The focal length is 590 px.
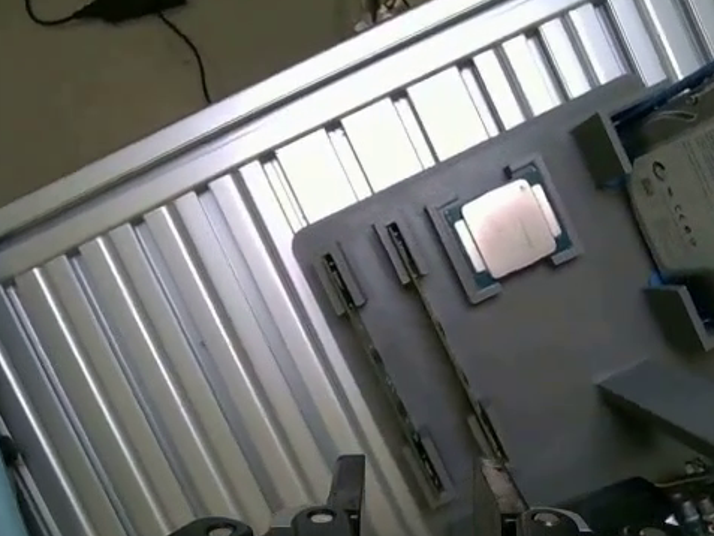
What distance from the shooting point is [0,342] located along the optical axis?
332mm

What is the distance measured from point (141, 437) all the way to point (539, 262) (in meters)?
0.240

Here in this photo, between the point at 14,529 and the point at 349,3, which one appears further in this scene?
the point at 349,3

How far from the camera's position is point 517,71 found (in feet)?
1.063

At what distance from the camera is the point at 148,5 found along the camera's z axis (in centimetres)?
119.0

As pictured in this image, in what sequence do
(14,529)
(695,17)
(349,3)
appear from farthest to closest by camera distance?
(349,3), (695,17), (14,529)

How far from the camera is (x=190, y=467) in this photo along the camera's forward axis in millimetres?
326

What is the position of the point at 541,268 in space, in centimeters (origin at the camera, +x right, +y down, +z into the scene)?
(9.8, 0.1, 31.2)

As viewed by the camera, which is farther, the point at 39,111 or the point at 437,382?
the point at 39,111

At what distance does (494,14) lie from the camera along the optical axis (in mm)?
327

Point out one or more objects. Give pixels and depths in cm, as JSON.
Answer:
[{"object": "floor", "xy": [12, 89], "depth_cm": 121.2}, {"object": "processor", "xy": [512, 231], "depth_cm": 30.0}]

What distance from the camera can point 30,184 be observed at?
1205mm

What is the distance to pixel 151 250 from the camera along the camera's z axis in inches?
13.12

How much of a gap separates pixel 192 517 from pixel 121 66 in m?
1.094

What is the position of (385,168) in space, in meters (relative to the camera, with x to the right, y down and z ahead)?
(0.016, -0.054, 0.325)

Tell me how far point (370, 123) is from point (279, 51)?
3.060 feet

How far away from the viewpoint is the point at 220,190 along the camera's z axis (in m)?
0.329

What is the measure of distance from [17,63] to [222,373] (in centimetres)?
116.9
